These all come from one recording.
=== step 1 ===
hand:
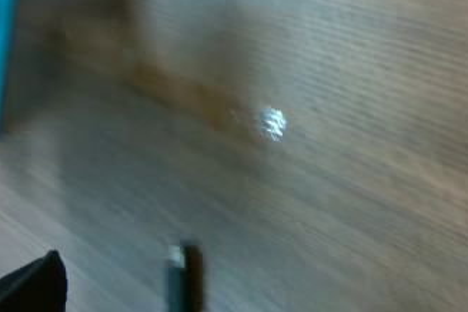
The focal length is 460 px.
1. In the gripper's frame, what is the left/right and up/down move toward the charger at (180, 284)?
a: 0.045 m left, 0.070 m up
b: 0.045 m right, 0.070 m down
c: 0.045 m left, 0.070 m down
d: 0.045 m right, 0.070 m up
c
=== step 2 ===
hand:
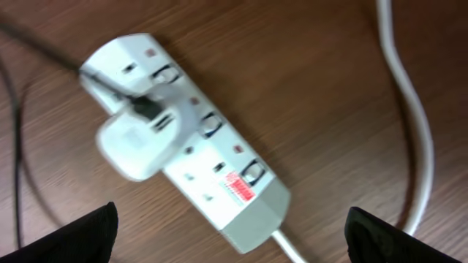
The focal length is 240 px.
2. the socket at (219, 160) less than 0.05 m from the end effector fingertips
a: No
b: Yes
a
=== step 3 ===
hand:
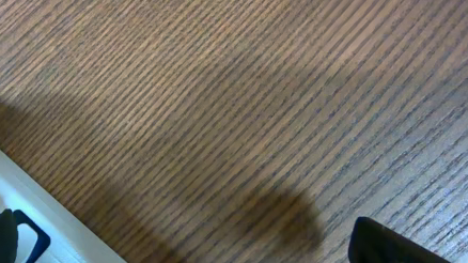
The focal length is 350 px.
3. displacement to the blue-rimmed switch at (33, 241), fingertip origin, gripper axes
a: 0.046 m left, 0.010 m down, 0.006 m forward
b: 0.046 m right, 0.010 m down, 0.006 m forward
a
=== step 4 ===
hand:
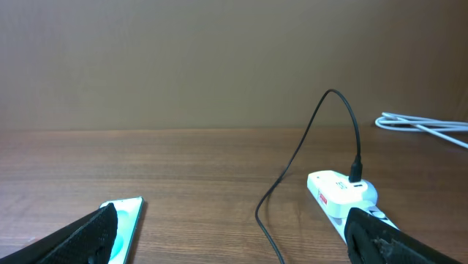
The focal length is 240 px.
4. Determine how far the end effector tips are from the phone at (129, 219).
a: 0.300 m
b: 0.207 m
a
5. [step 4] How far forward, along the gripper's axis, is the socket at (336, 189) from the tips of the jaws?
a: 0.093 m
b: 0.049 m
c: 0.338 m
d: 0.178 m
d
